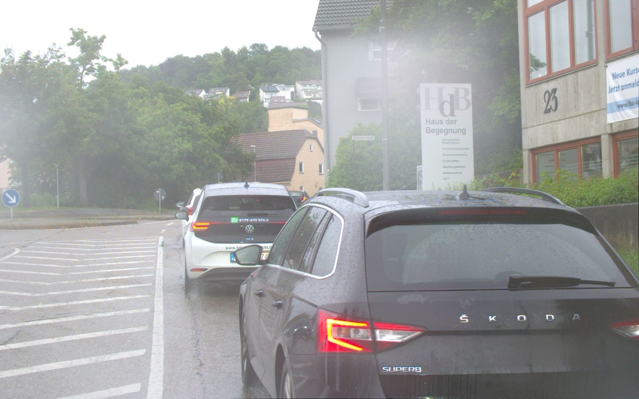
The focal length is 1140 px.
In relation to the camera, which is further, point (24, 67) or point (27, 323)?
point (24, 67)

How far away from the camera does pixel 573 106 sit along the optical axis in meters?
24.8

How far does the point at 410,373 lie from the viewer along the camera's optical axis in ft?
14.4

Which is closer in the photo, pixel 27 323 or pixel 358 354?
pixel 358 354

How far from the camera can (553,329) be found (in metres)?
4.51

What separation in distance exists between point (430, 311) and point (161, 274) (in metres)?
15.0

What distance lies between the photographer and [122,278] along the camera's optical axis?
18549mm

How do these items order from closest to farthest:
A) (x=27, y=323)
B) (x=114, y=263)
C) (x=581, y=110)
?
(x=27, y=323) < (x=114, y=263) < (x=581, y=110)

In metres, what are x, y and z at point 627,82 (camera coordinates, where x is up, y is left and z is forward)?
(2.22, -6.15, 22.59)

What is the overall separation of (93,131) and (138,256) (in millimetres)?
34059

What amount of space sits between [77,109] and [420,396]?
175 ft

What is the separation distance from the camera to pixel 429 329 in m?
4.55

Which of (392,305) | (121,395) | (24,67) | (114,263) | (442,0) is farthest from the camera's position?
(24,67)

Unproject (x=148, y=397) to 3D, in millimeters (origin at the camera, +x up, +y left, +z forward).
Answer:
(-1455, 1219, 8261)

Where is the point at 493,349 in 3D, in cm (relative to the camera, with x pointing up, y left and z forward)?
(-60, -69, 446)

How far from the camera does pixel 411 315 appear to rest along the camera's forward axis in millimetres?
4543

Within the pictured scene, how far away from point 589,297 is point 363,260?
0.90 m

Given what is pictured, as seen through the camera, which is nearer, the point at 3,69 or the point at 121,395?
the point at 121,395

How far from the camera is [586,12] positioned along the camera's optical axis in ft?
80.6

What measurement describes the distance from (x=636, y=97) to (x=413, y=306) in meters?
18.7

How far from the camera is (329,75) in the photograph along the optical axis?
45712 millimetres

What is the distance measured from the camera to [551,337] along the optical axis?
4465 mm

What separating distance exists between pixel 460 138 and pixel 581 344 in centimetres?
2368
